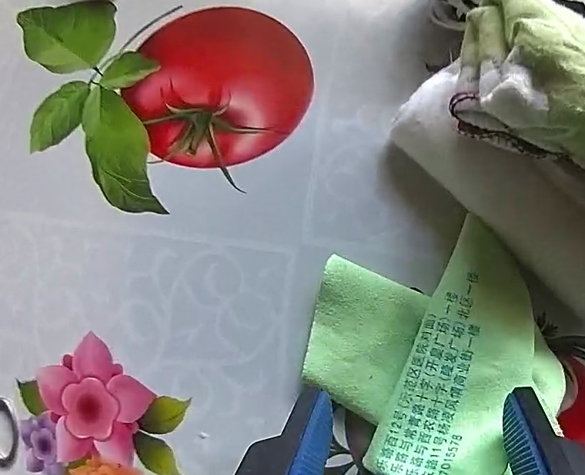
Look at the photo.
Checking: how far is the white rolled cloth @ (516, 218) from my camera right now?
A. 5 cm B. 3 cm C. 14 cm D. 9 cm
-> C
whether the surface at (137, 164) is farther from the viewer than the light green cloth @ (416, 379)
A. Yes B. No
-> A
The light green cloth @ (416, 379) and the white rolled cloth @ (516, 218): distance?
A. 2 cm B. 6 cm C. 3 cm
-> B
